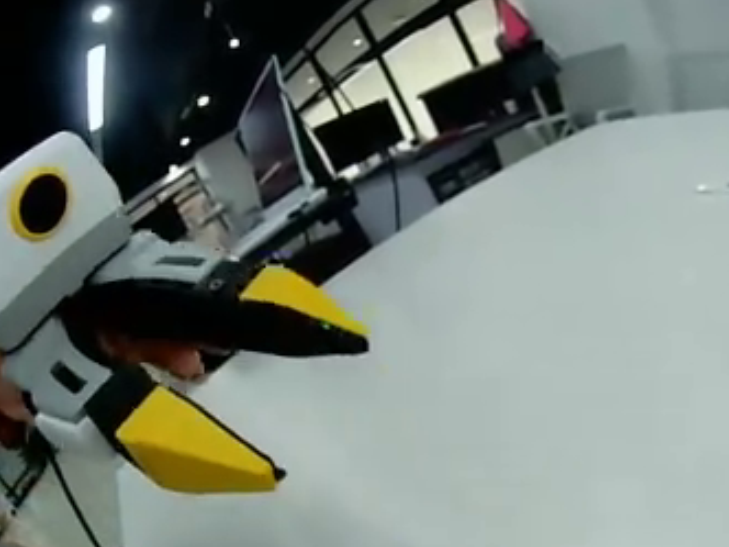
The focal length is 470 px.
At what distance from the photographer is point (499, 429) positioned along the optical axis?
0.20 meters

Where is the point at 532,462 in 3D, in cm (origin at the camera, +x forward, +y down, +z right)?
(17.5, 7.9, 7.0)

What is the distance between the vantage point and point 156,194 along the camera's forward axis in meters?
5.28

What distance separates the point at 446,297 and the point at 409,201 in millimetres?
1825

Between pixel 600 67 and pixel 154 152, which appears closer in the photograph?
pixel 600 67

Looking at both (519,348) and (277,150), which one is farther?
(277,150)

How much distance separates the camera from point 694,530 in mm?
104

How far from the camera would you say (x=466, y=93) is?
3132 mm

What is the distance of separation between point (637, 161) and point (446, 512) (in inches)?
21.91

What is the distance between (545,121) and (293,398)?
7.509ft

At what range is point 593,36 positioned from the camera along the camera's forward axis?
1881 millimetres

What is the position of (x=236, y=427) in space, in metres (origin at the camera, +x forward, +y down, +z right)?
(0.384, 0.126, -0.118)

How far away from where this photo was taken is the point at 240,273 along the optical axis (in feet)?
0.59

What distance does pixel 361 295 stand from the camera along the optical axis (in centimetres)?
52.4

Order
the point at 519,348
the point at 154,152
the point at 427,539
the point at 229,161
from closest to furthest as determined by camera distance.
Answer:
1. the point at 427,539
2. the point at 519,348
3. the point at 154,152
4. the point at 229,161

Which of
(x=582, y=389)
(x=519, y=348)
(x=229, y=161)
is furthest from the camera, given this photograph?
(x=229, y=161)

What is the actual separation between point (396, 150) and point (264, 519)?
281.0 cm

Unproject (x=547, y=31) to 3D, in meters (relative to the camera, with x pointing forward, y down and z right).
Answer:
(2.054, -1.313, 0.807)

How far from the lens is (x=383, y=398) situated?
0.29 metres

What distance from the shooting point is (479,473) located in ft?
0.61

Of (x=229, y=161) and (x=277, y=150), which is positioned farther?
(x=229, y=161)

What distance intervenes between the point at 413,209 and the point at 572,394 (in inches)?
79.40

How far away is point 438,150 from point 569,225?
1842mm
